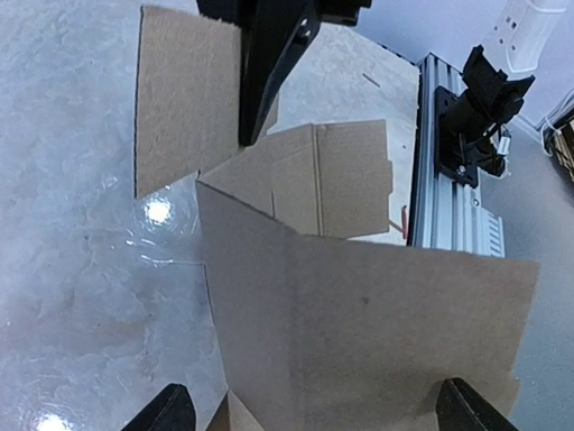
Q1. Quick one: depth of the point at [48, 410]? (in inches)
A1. 8.2 in

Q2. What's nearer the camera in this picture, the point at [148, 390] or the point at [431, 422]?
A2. The point at [431, 422]

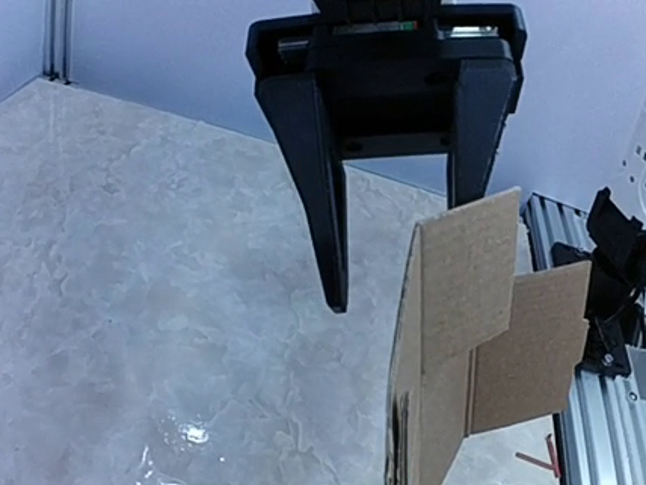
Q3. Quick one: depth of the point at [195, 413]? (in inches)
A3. 14.2 in

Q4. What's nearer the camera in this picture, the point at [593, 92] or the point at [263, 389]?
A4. The point at [263, 389]

